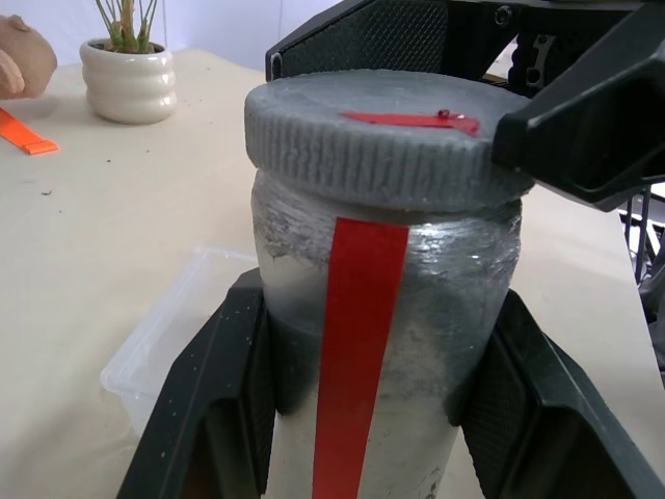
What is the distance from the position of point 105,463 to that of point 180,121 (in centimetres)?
41.8

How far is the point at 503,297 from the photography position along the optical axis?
6.6cm

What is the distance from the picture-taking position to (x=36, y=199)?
1.060 feet

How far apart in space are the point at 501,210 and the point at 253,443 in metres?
0.051

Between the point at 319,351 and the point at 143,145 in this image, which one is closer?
the point at 319,351

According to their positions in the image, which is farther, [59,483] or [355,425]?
[59,483]

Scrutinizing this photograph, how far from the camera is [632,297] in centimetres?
34.5

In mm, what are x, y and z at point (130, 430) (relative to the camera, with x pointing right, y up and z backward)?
(-93, -83, -188)

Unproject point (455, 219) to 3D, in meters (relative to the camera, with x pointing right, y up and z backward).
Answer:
(0.017, 0.004, -0.056)

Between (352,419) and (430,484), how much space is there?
0.033 metres

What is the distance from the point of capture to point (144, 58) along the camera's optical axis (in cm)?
42.8

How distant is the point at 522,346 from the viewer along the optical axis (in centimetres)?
6.5

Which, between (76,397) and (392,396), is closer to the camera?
(392,396)

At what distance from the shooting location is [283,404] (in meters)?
0.075

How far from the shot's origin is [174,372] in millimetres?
61

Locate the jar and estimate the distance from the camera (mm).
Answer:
[456,282], 58 mm

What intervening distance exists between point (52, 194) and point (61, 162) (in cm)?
6.0

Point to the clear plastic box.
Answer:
(171, 338)

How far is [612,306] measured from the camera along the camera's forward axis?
13.07 inches
